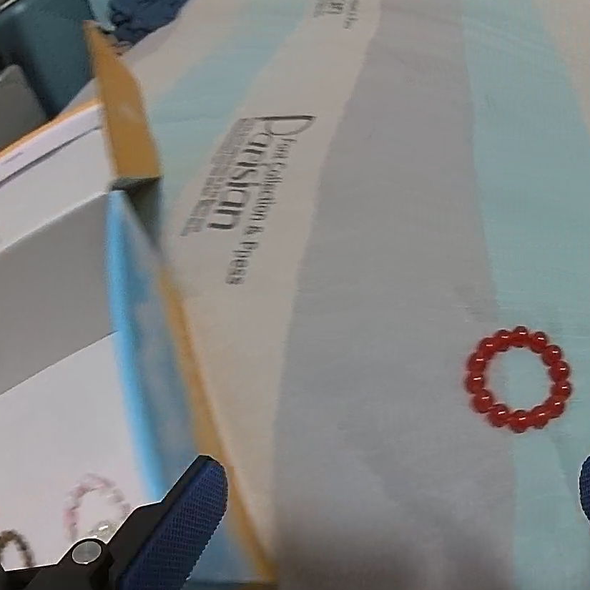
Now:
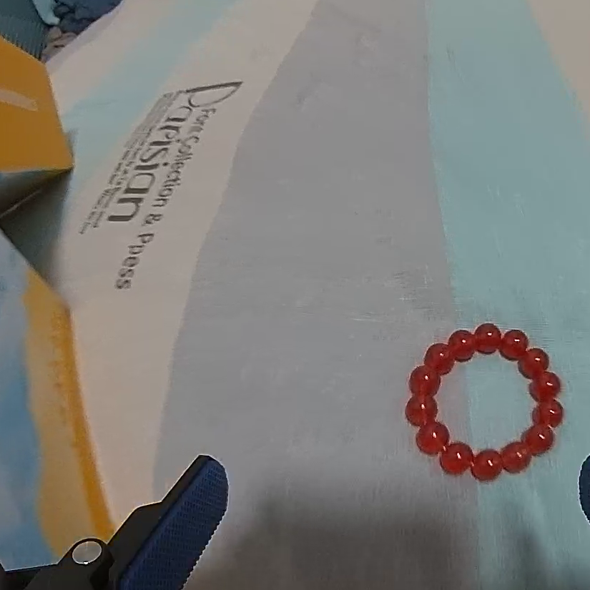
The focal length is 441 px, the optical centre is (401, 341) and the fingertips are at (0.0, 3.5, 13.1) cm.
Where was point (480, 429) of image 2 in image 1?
[514, 397]
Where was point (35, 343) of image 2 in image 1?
[171, 321]
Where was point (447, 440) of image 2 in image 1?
[493, 402]
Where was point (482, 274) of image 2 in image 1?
[518, 290]
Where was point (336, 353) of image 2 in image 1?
[413, 342]
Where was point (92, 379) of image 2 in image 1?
[211, 354]
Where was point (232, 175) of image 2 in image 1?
[319, 200]
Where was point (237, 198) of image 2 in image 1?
[326, 219]
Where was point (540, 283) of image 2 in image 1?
[558, 299]
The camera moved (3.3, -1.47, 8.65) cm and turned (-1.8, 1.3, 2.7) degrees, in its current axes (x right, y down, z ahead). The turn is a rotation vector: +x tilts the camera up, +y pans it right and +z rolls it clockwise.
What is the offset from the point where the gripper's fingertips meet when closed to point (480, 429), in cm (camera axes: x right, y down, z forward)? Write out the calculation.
Match in image 1: (514, 397)
Lens distortion: small
Without the rotation = (514, 397) rotated by (1.8, -1.3, -2.7) degrees = (505, 378)
Parallax in y = 378 - 429 = -51 px
Pixels from centre = 378 - 341 = 37 px
Depth = (focal length × move down - pixels from centre × move ahead) / parallax = (441 × (-1.47) - 37 × 8.65) / (-51) = (-648.27 - 320.05) / (-51) = -968.32 / (-51) = 19.0 cm
Right of the camera = (x - centre x) × depth / focal length = (480 - 401) × 19.0 / 441 = 3.4 cm
Down from the camera = (y - centre y) × depth / focal length = (429 - 341) × 19.0 / 441 = 3.8 cm
Offset = (right, down, depth) - fingertips = (3.4, 3.8, 19.0) - (0.0, 3.5, 13.1) = (3.4, 0.3, 5.9) cm
If I closed now, would that point be between the fingertips? no
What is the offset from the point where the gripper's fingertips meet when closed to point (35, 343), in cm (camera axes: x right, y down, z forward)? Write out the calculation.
Match in image 1: (171, 321)
Lens distortion: too large to triangulate
Depth by eye ≈ 17.1 cm
Right of the camera ≈ -19.1 cm
Down from the camera ≈ 0.1 cm
Offset = (right, down, depth) - fingertips = (-19.1, 0.1, 17.1) - (0.0, 3.5, 13.1) = (-19.1, -3.4, 4.0) cm
If I closed now, would that point be between the fingertips? no
